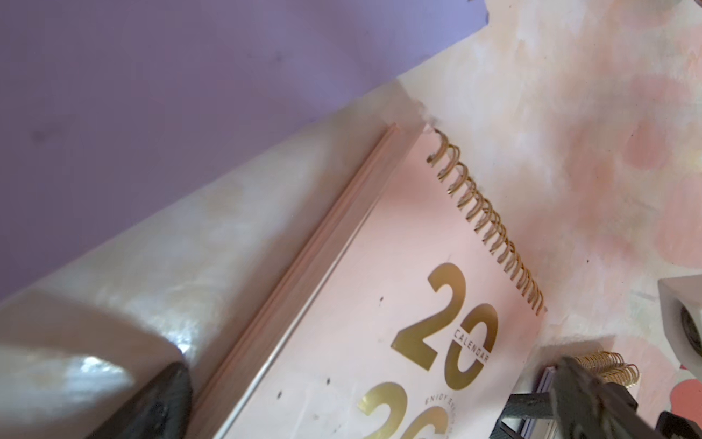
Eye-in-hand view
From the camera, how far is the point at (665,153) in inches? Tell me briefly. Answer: Around 11.4 in.
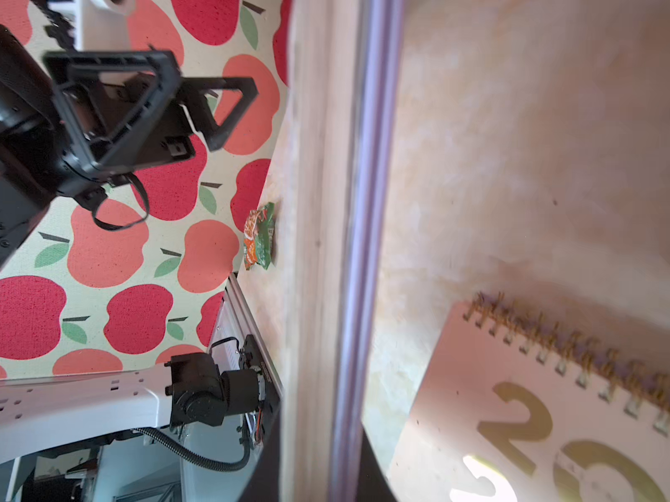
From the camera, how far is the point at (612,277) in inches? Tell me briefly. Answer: Around 6.9 in.
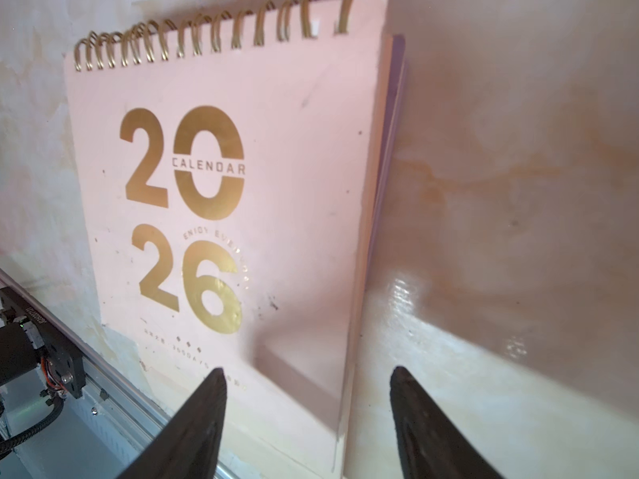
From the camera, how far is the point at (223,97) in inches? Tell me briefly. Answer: Around 3.3 in.
